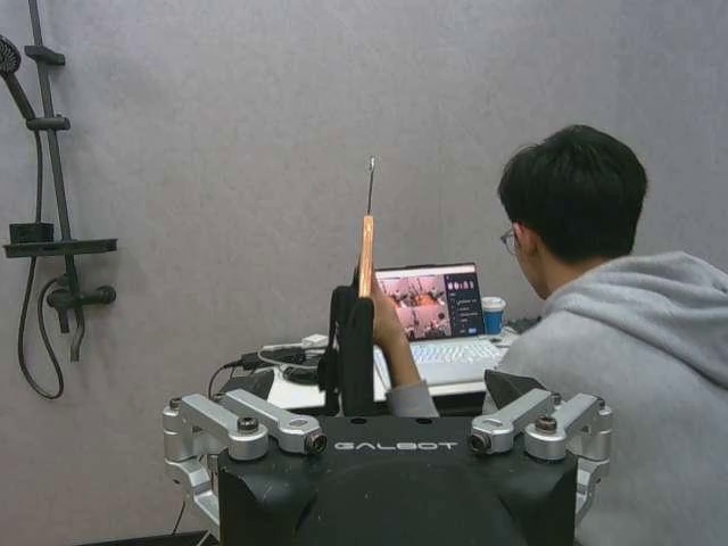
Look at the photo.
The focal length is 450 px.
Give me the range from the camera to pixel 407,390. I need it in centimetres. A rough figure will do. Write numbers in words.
Sixty-five centimetres.
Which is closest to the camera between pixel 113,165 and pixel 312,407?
Pixel 312,407.
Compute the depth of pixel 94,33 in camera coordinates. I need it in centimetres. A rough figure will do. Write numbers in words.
One hundred thirty-four centimetres.
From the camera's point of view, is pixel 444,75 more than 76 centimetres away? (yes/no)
Yes.
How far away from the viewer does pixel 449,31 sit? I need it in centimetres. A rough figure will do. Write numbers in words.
One hundred forty-four centimetres.
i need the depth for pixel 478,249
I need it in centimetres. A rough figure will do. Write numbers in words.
One hundred fifty-seven centimetres.
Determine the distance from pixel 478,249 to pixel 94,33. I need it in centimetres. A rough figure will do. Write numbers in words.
One hundred thirty-nine centimetres.
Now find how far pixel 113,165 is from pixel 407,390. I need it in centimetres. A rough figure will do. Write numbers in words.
One hundred twenty-five centimetres.
